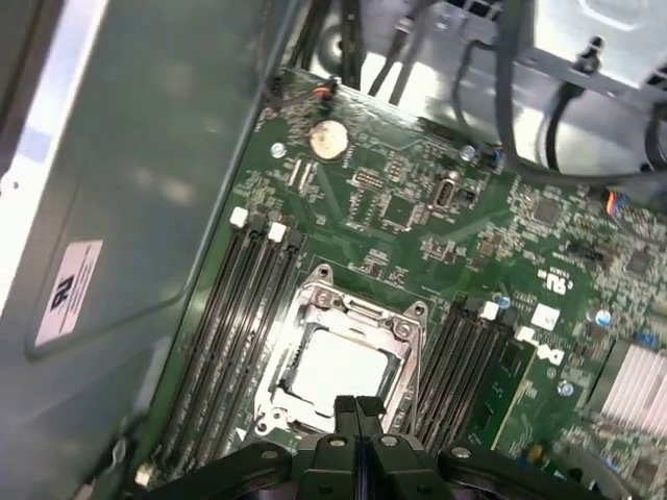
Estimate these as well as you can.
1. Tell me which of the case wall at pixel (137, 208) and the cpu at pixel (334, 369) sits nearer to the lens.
case wall
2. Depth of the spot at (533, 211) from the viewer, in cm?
22.4
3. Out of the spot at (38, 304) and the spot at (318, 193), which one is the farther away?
spot at (318, 193)
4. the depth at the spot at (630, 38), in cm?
13.8
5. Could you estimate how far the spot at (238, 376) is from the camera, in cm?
23.1
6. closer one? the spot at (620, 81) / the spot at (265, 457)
spot at (265, 457)
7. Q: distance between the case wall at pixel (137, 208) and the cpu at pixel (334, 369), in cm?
13.4
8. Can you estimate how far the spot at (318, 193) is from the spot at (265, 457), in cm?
15.1
